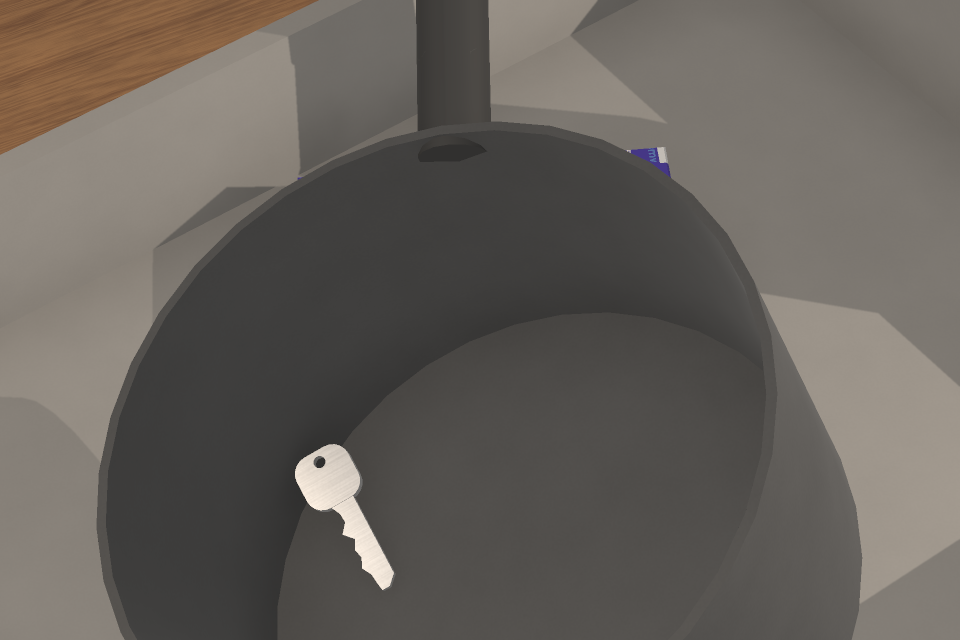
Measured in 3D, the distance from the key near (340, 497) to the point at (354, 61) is 22.4 centimetres.
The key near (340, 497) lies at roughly 79.2 centimetres from the camera.
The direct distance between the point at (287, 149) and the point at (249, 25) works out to 109.4 centimetres.
